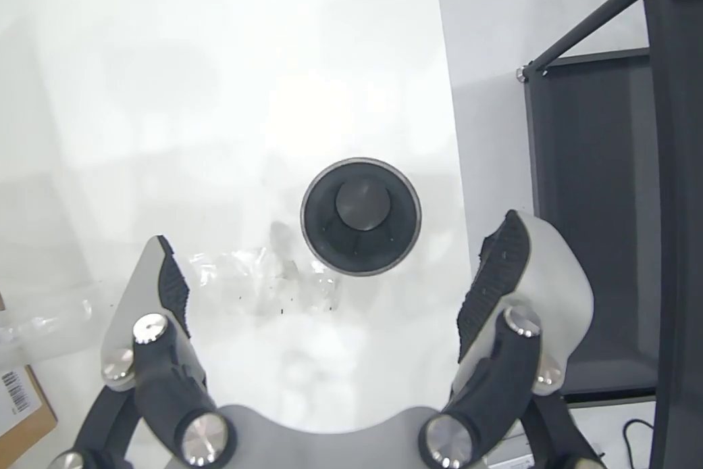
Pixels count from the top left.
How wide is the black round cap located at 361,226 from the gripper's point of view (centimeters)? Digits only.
4.9
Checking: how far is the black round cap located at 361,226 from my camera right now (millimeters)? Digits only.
150
